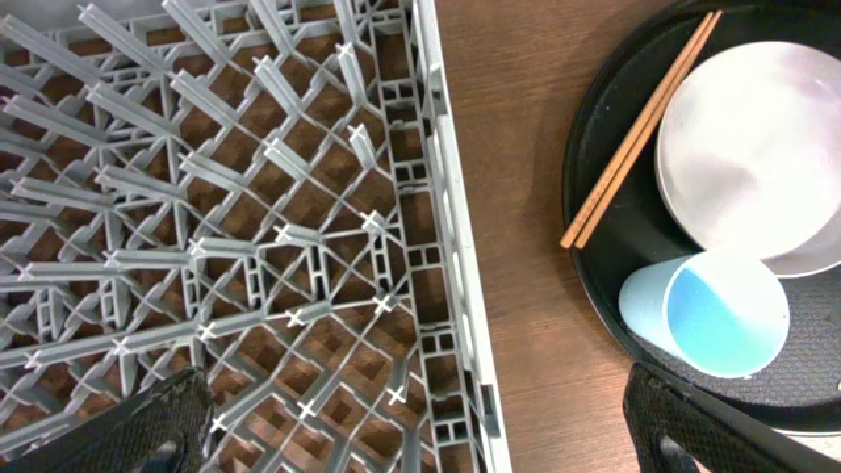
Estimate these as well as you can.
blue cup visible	yes
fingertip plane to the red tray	no red tray in this image
